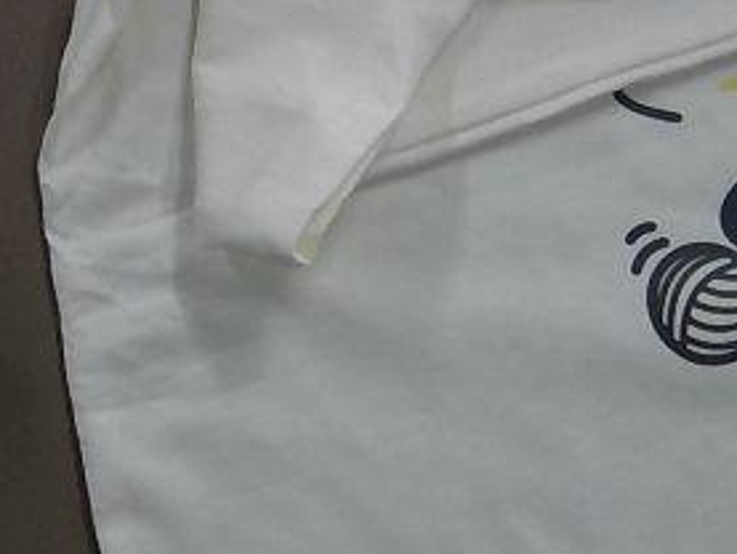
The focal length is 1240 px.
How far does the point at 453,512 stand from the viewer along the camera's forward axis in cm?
30.9

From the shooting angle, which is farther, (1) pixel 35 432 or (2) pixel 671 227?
(2) pixel 671 227

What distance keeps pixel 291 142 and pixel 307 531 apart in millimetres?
95

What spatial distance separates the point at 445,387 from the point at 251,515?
57 millimetres

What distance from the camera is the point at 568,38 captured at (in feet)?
1.07

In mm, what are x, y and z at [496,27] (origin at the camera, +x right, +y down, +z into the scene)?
(32, -64, 324)

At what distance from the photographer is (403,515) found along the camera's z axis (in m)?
0.31

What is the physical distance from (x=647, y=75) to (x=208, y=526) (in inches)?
6.23

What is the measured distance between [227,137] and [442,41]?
0.06 meters

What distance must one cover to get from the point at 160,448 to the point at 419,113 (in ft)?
0.35

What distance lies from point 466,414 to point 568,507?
33 millimetres

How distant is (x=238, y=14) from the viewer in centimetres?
31.5

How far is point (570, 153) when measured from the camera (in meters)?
0.32

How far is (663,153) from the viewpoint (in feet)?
1.07

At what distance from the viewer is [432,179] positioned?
31.8 cm

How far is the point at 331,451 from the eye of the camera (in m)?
0.31

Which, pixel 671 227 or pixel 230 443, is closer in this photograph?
pixel 230 443

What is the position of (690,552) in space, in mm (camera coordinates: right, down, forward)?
(77, 66, 316)

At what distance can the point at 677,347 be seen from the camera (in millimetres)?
320

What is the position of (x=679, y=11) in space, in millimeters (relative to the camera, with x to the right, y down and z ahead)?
(79, -68, 330)
